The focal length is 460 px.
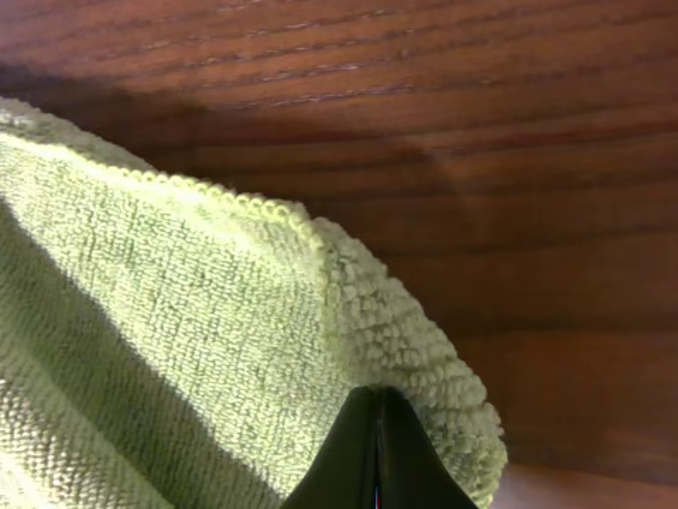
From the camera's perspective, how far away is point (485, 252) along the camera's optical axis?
91 mm

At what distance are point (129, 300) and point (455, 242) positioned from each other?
0.081 metres

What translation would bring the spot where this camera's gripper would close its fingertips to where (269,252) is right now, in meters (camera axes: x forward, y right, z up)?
(0.006, -0.021, 0.035)

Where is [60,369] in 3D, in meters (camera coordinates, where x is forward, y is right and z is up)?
(0.125, -0.073, -0.030)

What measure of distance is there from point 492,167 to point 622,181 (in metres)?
0.024

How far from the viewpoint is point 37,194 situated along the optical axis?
0.123m

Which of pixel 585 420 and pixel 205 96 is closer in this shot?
pixel 585 420

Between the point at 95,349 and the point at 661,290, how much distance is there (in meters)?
0.131

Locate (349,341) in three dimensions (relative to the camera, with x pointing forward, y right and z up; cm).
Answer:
(9.1, 0.2, -1.7)

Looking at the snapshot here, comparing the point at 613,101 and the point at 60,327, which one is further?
the point at 60,327

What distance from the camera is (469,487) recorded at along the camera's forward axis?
0.088 metres

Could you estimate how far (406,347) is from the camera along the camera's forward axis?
0.290 ft

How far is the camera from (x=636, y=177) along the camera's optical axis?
0.081m

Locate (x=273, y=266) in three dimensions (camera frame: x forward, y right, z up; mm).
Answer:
(102, -14, -3)

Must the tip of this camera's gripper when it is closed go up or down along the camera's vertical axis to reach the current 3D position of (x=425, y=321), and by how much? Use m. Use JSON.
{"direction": "up", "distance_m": 0.021}

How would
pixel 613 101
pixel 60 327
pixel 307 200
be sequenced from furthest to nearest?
pixel 60 327 → pixel 307 200 → pixel 613 101

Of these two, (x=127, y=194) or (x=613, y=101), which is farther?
(x=127, y=194)

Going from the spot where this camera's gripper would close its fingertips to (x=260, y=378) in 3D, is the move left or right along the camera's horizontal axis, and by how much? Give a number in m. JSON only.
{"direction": "left", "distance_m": 0.024}

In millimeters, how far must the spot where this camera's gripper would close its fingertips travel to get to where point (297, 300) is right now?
30

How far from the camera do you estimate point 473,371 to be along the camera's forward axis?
0.307ft

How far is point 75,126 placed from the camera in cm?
11.9

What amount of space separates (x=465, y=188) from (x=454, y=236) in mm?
10

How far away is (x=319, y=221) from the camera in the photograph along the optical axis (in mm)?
97

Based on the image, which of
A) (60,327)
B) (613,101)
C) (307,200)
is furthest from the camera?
(60,327)

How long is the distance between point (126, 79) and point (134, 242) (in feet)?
0.132

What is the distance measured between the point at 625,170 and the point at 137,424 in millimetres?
126

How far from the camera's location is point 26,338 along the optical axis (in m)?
0.126
